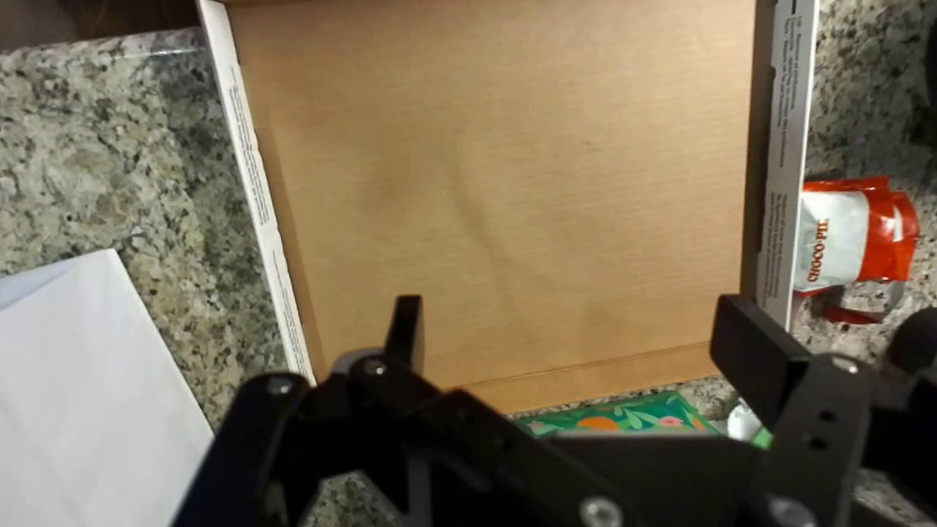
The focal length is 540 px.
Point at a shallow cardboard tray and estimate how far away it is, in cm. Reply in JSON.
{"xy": [513, 182], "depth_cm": 41.5}
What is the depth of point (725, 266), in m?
0.468
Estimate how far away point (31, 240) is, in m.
0.383
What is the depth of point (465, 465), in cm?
8.2
